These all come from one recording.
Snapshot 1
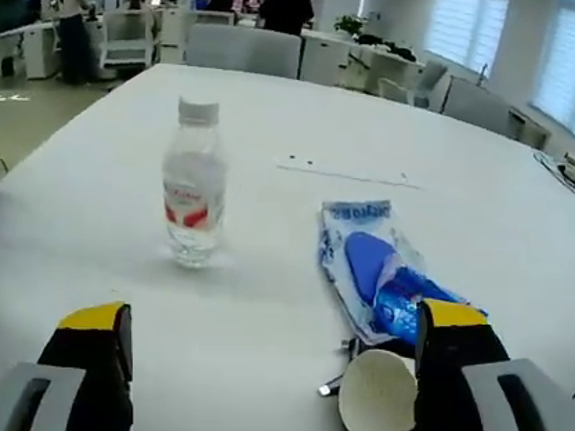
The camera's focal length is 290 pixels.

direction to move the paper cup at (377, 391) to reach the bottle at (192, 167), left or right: left
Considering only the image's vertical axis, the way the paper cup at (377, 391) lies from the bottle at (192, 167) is down.
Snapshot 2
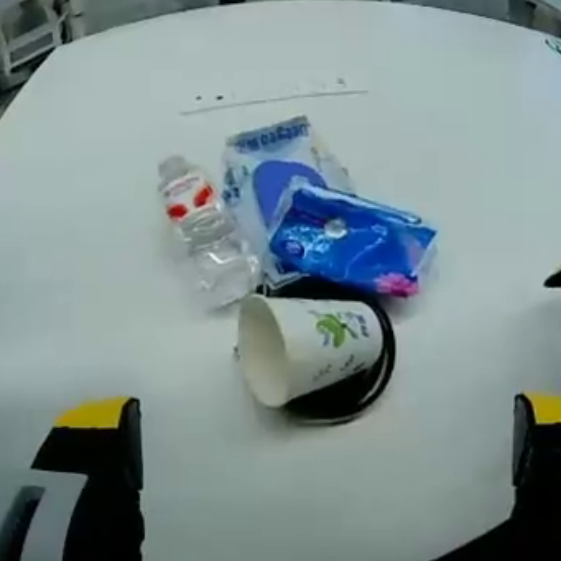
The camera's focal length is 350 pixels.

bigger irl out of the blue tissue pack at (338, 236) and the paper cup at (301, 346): the blue tissue pack
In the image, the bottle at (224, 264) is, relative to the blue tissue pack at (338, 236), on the left.
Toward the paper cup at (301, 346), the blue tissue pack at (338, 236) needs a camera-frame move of 0.9 inches left, 2.6 inches down and 4.3 inches back.
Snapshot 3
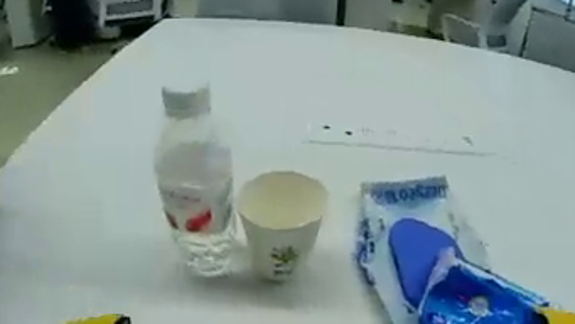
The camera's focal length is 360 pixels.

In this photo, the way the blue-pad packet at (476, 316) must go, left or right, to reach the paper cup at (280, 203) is left.
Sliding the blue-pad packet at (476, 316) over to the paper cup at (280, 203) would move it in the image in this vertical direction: up.
